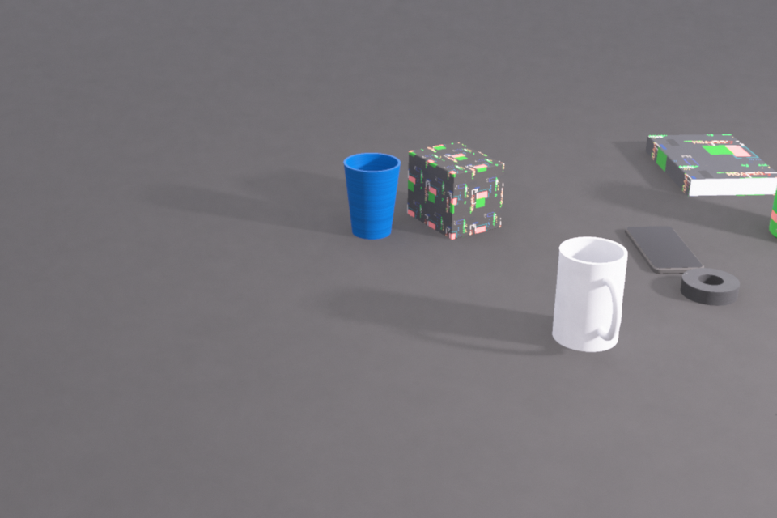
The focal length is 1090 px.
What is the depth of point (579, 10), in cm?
301.0
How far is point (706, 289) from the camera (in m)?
1.374
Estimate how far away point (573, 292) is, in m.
1.241
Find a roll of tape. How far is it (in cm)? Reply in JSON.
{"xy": [710, 286], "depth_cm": 138.0}
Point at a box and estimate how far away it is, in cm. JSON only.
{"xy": [455, 189], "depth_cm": 152.3}
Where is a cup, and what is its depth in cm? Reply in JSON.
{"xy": [371, 193], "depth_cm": 151.1}
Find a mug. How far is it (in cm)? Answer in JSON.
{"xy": [589, 294], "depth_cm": 123.3}
